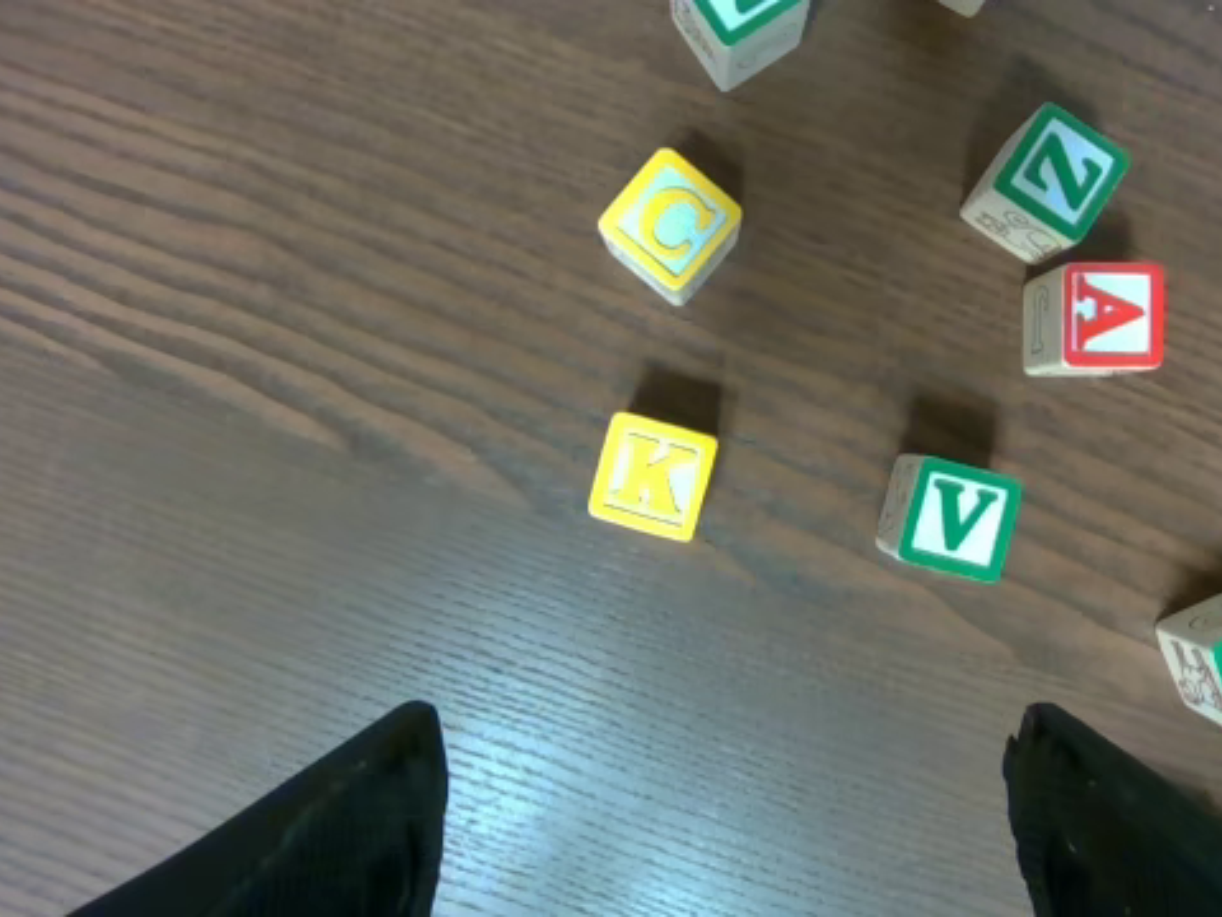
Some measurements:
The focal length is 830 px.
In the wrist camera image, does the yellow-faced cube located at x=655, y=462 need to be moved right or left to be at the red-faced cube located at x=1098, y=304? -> Right
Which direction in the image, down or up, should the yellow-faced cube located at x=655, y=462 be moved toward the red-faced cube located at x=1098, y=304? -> Up
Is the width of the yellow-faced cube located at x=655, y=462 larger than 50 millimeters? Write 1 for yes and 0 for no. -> 0
